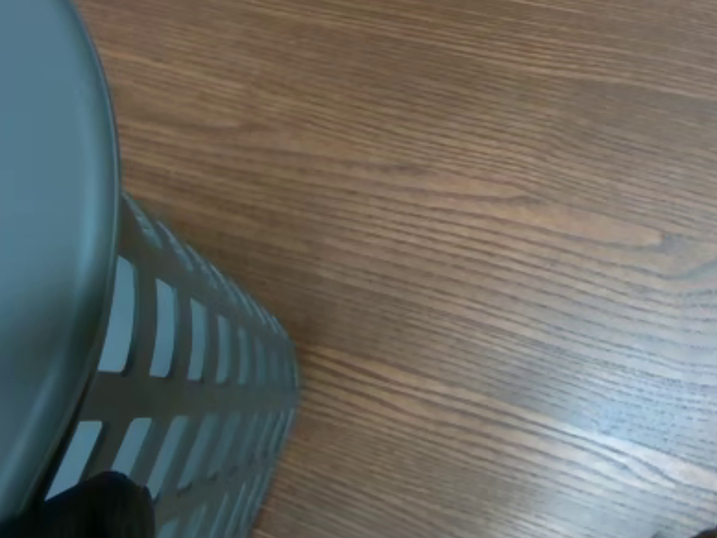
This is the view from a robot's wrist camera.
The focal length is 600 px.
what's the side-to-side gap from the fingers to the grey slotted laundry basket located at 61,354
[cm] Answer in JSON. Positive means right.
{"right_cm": -5.0}

